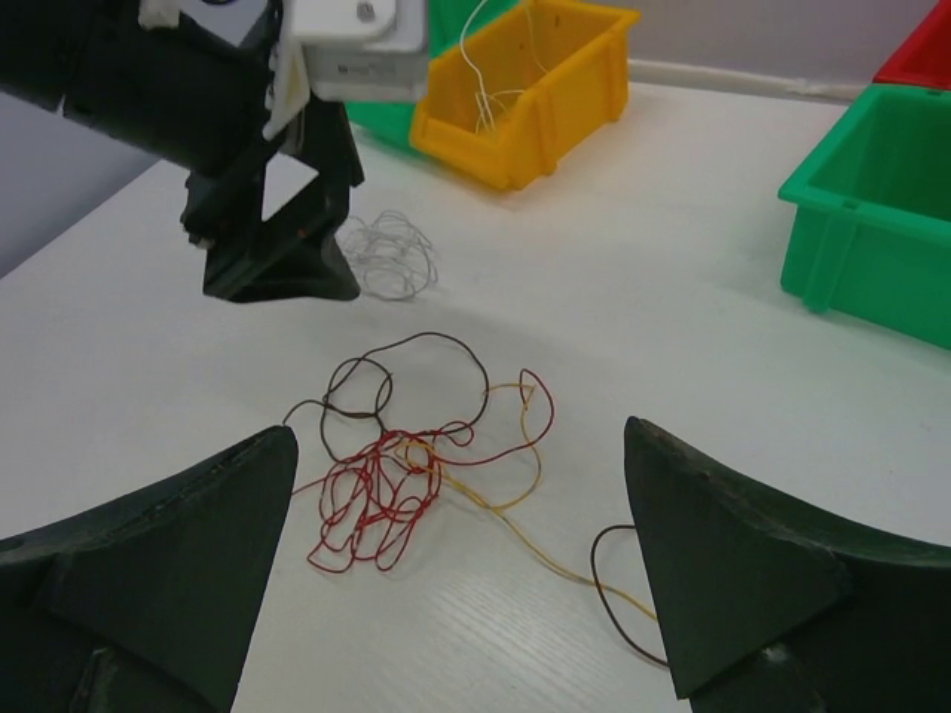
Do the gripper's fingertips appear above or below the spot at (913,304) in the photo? below
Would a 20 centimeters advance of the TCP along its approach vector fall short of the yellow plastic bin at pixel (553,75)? yes
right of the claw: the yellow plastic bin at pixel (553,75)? yes
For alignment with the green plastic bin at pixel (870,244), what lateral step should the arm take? right 20.7 centimeters
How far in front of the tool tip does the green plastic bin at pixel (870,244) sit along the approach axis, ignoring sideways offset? ~15.5 centimeters
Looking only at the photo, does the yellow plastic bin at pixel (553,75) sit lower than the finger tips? no
